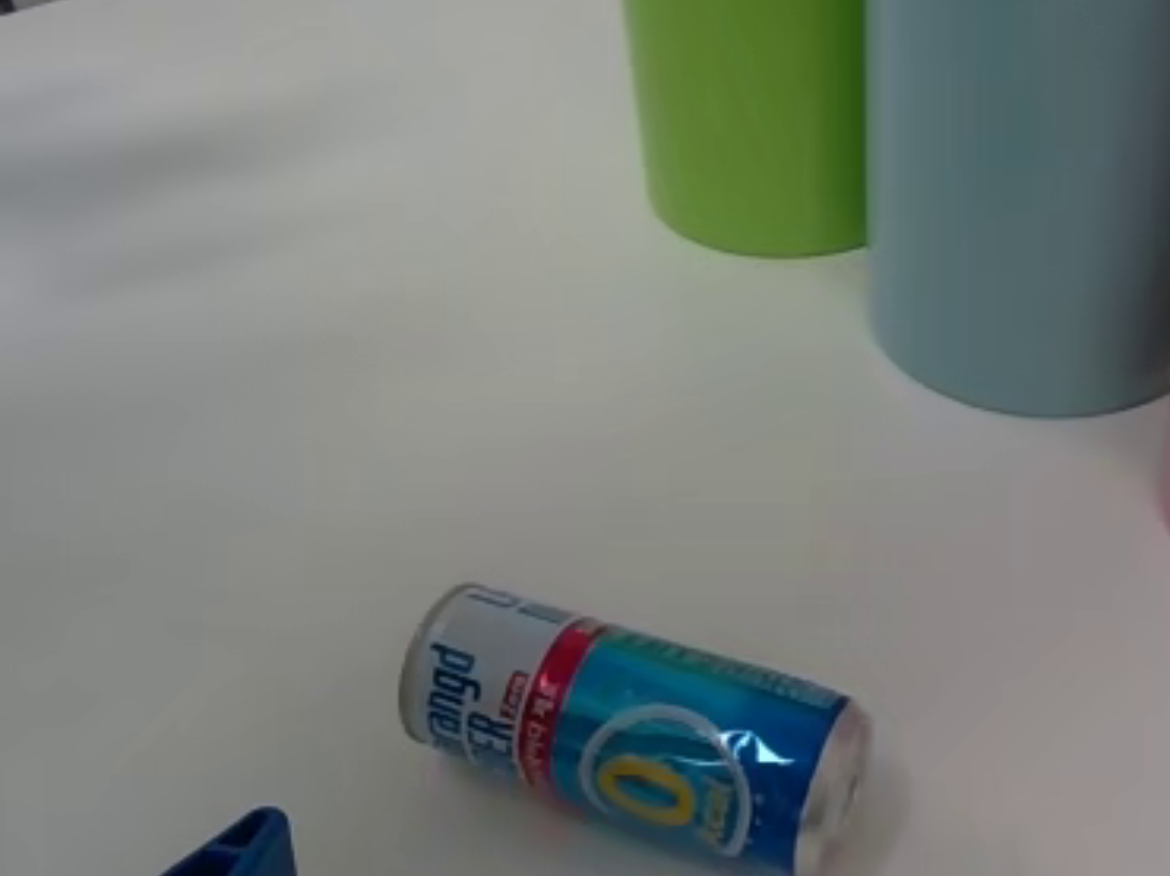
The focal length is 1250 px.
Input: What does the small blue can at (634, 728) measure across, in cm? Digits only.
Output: 5
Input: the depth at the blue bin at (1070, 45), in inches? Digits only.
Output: 16
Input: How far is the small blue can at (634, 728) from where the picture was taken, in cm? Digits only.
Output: 35
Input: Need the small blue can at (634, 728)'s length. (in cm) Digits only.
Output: 14
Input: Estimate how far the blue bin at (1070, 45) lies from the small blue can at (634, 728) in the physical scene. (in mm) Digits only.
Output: 253
